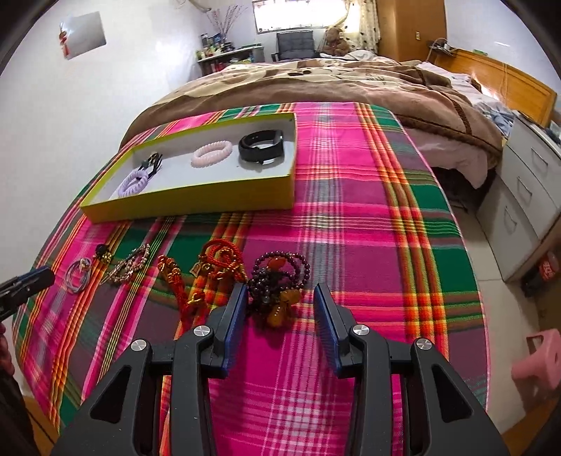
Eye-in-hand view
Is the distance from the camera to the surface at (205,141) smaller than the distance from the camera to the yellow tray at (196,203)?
No
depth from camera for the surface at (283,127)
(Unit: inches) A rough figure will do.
10 in
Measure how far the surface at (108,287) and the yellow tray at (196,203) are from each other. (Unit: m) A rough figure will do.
0.12 m
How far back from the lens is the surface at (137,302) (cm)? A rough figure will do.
14 cm
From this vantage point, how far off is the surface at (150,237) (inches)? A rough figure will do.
7 in
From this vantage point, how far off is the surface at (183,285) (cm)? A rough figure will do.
14 cm
